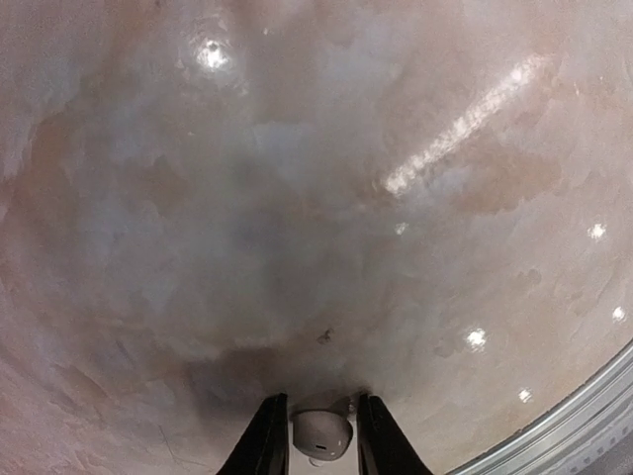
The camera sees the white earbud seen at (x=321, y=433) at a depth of 89mm.
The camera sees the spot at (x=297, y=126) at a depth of 61mm.
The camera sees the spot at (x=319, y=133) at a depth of 62mm.
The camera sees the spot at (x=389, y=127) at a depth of 62mm.
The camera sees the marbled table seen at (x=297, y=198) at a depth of 67mm.
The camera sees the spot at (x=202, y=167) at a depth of 63mm.
